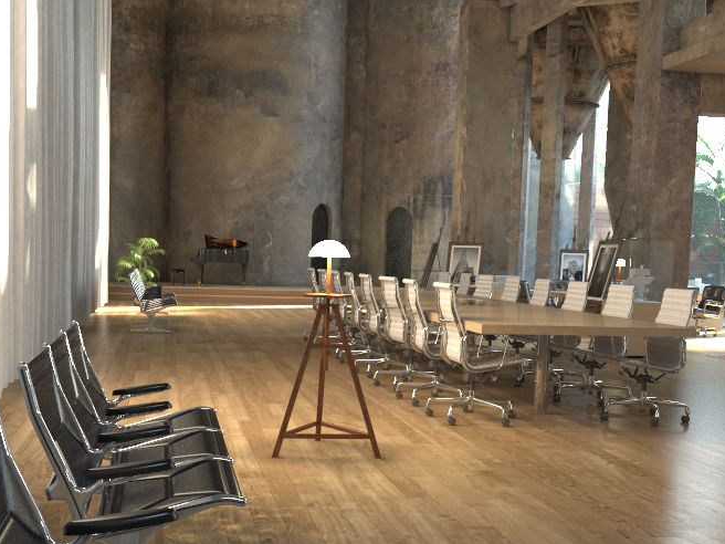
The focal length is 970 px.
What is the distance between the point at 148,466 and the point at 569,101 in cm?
2065

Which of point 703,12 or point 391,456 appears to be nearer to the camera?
point 391,456

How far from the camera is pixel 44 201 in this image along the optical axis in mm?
9550

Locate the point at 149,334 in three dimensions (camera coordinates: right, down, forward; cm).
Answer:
(-303, 89, 1372)

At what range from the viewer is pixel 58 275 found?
11.1 m

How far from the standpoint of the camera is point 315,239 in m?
27.0

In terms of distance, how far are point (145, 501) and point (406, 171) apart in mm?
24367

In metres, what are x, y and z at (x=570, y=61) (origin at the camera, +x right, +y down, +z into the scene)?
(4.61, -4.64, 22.00)

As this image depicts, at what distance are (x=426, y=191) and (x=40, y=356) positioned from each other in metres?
24.0

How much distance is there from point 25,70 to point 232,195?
58.5 ft

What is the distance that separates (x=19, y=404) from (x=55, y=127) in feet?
14.5

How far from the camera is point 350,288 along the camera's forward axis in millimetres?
10686

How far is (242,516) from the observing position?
4.33 meters

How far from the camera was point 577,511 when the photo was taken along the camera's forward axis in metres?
4.64

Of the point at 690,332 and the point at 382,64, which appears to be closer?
the point at 690,332

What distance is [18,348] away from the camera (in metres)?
8.00

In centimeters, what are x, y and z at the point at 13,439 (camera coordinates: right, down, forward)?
(-216, 103, 590)

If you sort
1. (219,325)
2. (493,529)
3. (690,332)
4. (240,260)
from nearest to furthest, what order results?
(493,529)
(690,332)
(219,325)
(240,260)

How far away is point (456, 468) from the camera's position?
553cm

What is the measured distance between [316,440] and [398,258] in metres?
21.4

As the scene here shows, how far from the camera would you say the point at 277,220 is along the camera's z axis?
1024 inches

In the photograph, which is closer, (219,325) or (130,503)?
(130,503)

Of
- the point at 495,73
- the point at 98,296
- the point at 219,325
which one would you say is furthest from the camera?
the point at 495,73
